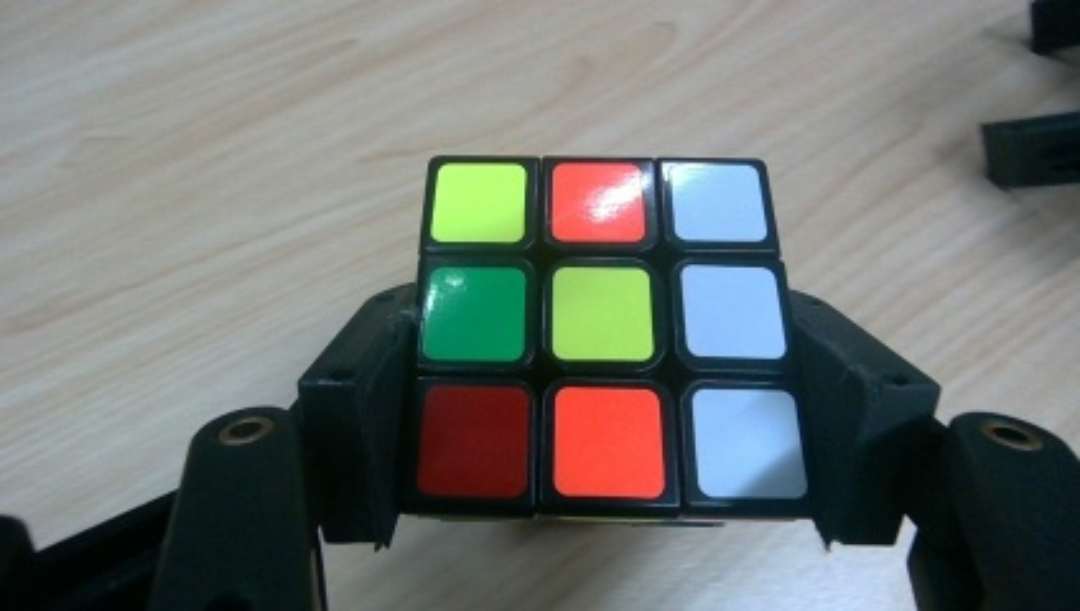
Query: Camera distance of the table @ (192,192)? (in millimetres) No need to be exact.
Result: ~189 mm.
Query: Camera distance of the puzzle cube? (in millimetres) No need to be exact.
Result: ~88 mm.
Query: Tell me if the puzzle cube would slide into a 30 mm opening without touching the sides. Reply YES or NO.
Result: NO.
